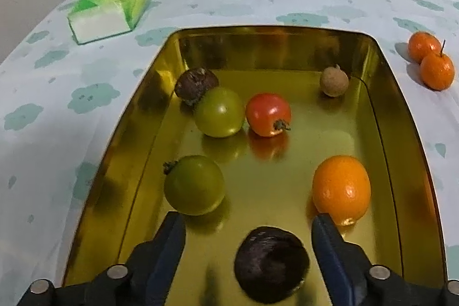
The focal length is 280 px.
Operator: Return the name of the smaller real object: the small tan fruit at (334,81) or the orange at (341,187).
Robot: the small tan fruit
Operator: The red tomato at (267,109) is where the green tissue box at (111,11) has to end up. Which way does it move, left or right?
Robot: right
Operator: Taking the orange at (341,187) as the reference point, is the red tomato at (267,109) to the right or to the left in the picture?
Robot: left
Operator: Which way across the photo must the green tissue box at (111,11) be dragged so that it reaches the small tan fruit at (334,81)? Answer right or left.
Robot: right
Operator: With fingers that open to 0.6 inches, is the red tomato at (267,109) too wide for the gripper to close around it?
Robot: yes
